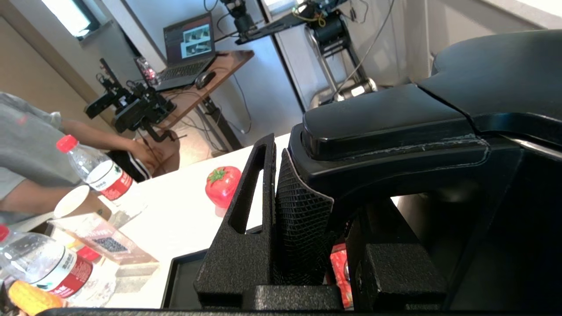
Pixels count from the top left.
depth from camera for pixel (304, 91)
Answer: Its depth is about 190.9 cm.
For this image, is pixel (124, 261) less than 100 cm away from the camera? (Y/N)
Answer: Y
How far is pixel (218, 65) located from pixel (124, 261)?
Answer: It's about 100.2 cm.
